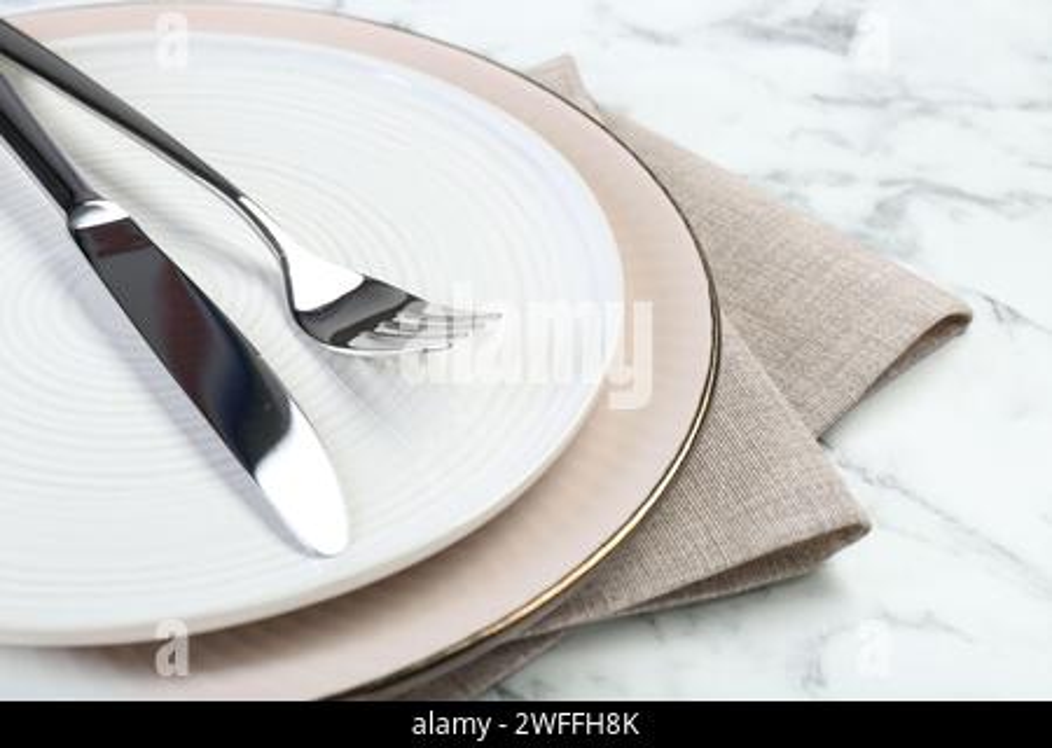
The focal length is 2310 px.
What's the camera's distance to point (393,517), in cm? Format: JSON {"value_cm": 57.8}
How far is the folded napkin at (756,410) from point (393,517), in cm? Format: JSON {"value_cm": 12.9}
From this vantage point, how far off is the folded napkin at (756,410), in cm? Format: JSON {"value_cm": 65.7}
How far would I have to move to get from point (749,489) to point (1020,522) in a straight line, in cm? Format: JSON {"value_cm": 8.6}
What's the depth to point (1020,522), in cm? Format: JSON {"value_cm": 66.3}
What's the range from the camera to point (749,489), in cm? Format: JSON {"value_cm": 63.4}
